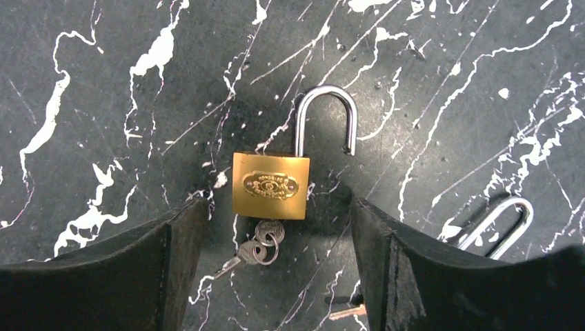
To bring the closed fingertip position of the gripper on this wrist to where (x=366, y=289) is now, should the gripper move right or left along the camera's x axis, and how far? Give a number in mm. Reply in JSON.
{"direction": "right", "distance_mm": 37}

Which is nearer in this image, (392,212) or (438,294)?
(438,294)

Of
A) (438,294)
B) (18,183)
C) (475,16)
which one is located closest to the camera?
(438,294)

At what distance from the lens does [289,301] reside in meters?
0.169

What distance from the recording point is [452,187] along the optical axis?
0.154 metres

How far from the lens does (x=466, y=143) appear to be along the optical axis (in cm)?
14.9

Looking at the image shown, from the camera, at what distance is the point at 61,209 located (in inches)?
6.30

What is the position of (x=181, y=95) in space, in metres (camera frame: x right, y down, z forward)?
(-0.055, -0.036, 0.147)

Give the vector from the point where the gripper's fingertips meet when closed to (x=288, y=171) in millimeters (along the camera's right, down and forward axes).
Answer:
(6, -16, -7)

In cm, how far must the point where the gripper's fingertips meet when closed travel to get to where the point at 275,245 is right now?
2.4

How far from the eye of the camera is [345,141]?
0.150 meters

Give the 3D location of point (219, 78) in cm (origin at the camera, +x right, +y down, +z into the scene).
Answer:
(-3.6, -4.4, 14.5)

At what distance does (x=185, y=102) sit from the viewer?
0.484 feet

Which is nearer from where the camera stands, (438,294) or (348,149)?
(438,294)

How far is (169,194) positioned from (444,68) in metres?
0.152

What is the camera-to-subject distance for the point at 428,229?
0.521 feet

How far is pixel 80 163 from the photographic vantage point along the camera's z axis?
15.5 cm

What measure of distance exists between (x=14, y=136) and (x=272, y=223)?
14.0 centimetres

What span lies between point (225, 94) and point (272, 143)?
0.109ft

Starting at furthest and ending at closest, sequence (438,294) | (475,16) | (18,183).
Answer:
1. (18,183)
2. (475,16)
3. (438,294)

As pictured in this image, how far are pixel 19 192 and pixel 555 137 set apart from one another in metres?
0.279

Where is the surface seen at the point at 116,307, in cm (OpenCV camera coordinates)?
(-4.2, 3.3, 7.1)

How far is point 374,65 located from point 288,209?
0.264 ft

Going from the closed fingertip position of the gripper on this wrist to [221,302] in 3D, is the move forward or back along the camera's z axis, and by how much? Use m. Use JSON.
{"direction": "forward", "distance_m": 0.021}

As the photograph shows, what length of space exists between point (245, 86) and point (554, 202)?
0.170m

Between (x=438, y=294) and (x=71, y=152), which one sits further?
(x=71, y=152)

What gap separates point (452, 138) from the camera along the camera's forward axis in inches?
5.86
